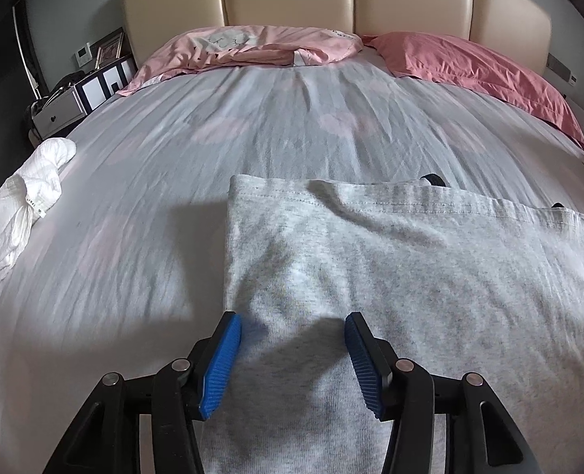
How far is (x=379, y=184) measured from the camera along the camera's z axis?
165 millimetres

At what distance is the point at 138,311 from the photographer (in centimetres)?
13.8

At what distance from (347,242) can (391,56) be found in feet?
1.982

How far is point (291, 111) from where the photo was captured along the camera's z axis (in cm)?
28.9

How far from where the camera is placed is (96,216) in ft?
0.665

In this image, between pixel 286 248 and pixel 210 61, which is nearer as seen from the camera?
pixel 286 248

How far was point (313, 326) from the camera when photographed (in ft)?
0.374

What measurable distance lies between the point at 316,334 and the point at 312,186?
0.098 meters

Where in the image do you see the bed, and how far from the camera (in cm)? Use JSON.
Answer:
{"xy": [138, 173], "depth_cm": 23.7}

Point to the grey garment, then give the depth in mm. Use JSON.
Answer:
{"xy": [393, 270], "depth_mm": 135}

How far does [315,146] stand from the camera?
23.1 cm

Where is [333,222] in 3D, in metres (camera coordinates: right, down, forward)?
(0.026, -0.009, 0.155)

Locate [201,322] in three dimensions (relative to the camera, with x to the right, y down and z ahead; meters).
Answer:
(-0.053, 0.049, 0.132)

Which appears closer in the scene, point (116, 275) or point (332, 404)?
point (332, 404)

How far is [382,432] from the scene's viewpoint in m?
0.080

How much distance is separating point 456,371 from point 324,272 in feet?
0.313

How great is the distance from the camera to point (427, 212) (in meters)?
0.160

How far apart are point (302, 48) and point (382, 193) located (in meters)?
0.471
